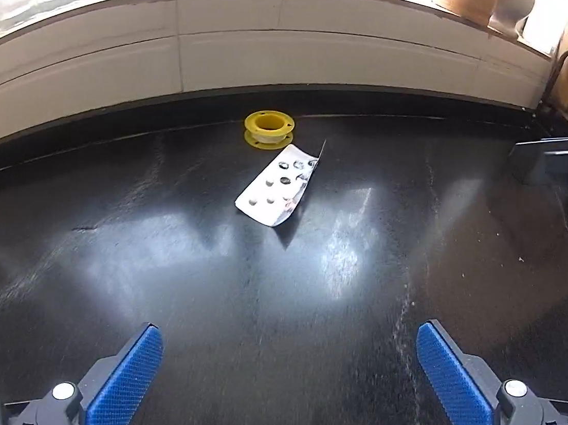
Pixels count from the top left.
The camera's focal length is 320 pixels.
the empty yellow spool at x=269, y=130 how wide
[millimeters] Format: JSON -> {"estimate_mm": 53}
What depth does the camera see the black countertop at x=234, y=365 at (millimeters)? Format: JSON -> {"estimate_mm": 199}
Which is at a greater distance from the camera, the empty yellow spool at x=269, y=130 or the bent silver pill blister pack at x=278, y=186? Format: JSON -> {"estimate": "empty yellow spool"}
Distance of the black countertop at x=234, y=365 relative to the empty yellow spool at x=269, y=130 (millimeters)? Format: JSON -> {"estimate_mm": 267}
